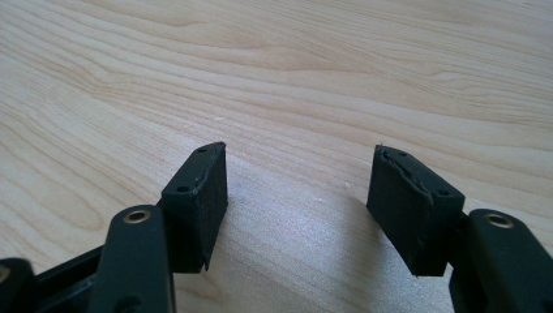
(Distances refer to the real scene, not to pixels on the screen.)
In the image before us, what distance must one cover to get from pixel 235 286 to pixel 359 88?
0.375ft

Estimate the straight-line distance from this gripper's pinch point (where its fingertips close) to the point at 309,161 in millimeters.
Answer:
11

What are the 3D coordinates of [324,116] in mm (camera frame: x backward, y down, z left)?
(-137, -19, -23)

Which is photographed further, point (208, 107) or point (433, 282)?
point (208, 107)

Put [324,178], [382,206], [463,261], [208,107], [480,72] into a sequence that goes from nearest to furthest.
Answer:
[463,261] < [382,206] < [324,178] < [208,107] < [480,72]

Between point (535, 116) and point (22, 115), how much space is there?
0.249 meters

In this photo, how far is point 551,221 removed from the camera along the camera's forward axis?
110 mm

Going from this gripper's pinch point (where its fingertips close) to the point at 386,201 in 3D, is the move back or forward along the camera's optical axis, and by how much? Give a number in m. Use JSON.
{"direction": "back", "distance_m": 0.029}

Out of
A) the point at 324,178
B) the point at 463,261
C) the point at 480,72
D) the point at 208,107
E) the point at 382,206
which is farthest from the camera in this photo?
the point at 480,72

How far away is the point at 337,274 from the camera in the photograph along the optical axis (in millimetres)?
93

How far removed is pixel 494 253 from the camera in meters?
0.053

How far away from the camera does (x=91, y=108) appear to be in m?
0.132

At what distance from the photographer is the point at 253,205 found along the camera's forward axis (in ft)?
0.350

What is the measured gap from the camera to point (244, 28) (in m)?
0.180

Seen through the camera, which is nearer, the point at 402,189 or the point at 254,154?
the point at 402,189

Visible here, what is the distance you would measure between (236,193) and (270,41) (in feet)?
0.351

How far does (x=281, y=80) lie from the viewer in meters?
0.151

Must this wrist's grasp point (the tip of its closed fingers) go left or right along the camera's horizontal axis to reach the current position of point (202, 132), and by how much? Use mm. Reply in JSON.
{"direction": "left", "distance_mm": 42}

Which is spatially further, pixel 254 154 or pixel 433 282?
pixel 254 154

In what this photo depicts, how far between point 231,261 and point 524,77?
194 mm

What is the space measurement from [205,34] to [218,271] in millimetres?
141

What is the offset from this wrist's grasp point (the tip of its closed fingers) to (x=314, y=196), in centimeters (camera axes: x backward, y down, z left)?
(0.2, 0.9, -0.6)

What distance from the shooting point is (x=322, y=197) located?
110 millimetres

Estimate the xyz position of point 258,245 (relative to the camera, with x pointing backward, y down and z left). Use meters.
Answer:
(-0.098, 0.031, 0.006)

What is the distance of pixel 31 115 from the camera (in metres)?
0.127

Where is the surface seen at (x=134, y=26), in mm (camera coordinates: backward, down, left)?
(-175, -80, 87)

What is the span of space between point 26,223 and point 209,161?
0.240 feet
